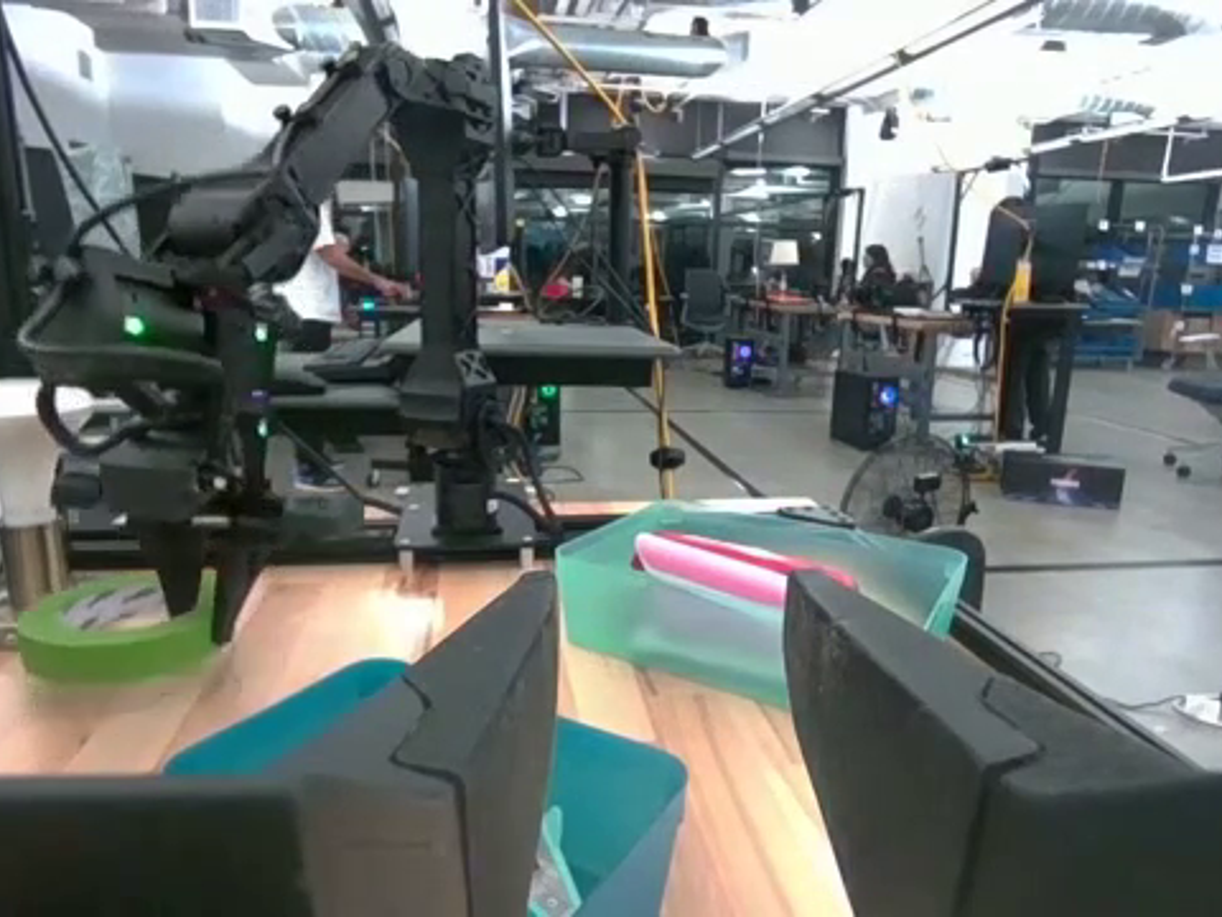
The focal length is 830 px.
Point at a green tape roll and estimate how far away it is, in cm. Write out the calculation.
Position in the image: (75, 650)
Edge pixels: (19, 627), (210, 627)
Size in pixels = 210 - 19 = 191 px
Physical size ≈ 11.4 cm
Distance = focal length × physical size / size in pixels = 830 × 11.4 / 191 = 49.5 cm
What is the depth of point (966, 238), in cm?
520.2
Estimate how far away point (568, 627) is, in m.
0.588
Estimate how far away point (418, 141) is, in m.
0.664
